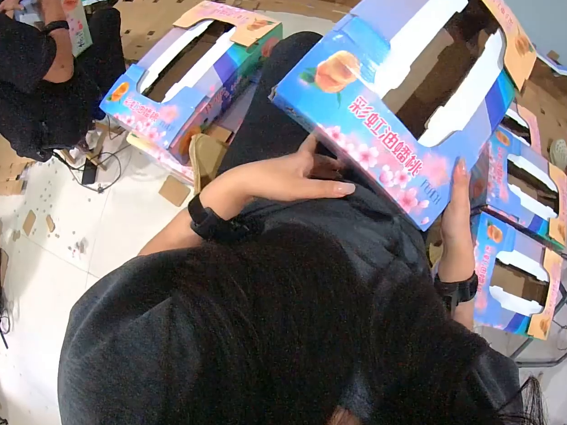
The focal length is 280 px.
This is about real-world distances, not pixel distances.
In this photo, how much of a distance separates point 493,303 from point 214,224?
63.5cm

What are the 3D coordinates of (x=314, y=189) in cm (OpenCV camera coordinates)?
(3.3, -2.4, 29.2)

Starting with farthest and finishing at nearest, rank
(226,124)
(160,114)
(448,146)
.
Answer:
(226,124), (160,114), (448,146)

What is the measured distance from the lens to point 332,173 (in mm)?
400

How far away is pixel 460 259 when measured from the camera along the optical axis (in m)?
0.315

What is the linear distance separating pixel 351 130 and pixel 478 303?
0.525m

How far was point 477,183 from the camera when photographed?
602 millimetres

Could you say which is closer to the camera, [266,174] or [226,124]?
[266,174]

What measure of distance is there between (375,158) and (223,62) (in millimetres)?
405

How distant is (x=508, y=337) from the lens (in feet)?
2.713

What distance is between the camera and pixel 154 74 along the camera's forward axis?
51.9cm

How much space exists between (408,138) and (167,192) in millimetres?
870

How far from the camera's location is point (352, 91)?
0.266 metres

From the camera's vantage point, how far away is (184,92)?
1.623ft

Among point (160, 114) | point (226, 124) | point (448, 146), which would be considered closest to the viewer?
point (448, 146)

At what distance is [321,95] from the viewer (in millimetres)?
265

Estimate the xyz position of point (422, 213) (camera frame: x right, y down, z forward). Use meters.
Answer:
(0.173, 0.000, 0.316)

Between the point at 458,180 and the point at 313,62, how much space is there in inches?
8.77

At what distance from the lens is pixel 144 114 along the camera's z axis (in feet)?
1.600

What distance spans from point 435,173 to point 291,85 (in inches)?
7.82

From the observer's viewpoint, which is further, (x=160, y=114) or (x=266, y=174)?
(x=160, y=114)

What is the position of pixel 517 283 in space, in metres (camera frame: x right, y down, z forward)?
(0.887, 0.261, 0.748)
